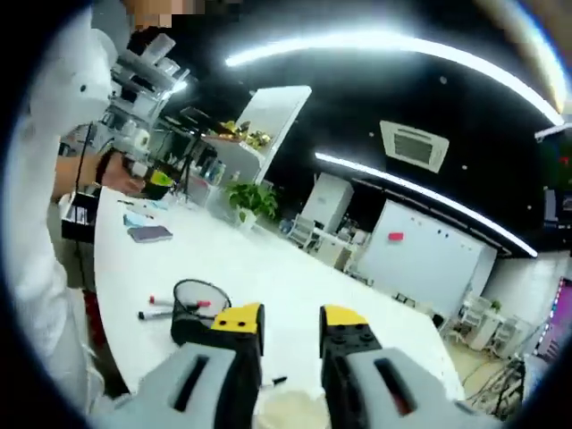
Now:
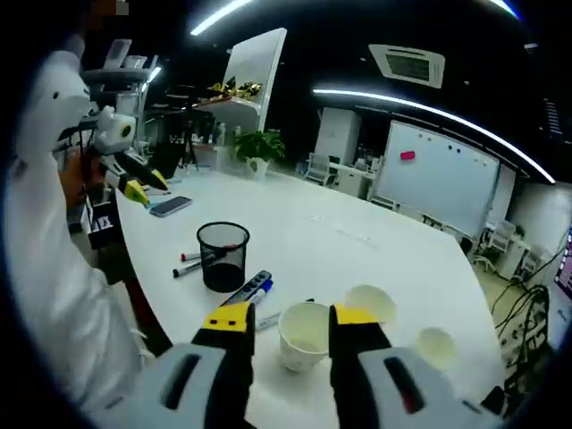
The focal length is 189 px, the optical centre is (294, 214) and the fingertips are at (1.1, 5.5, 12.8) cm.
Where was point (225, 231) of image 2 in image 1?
[202, 287]
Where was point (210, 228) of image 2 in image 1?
[187, 283]
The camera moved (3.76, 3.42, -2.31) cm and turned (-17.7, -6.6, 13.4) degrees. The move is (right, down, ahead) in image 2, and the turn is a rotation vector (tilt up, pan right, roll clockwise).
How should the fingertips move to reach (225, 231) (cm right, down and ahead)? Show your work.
Same point in image 1: (202, 287)
Lens distortion: too large to triangulate
Depth: about 33.6 cm
Right of the camera: about -12.9 cm
Down from the camera: about 3.2 cm
Offset = (right, down, depth) - fingertips = (-12.9, 3.2, 33.6) - (1.1, 5.5, 12.8) = (-14.0, -2.3, 20.8) cm
Would the fingertips close on that exact spot? no
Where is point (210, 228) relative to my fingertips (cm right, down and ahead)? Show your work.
Same point in image 1: (187, 283)
Lens distortion: too large to triangulate
Depth: about 31.6 cm
Right of the camera: about -15.2 cm
Down from the camera: about 2.4 cm
Offset = (right, down, depth) - fingertips = (-15.2, 2.4, 31.6) - (1.1, 5.5, 12.8) = (-16.3, -3.1, 18.8) cm
Would the fingertips close on that exact spot? no
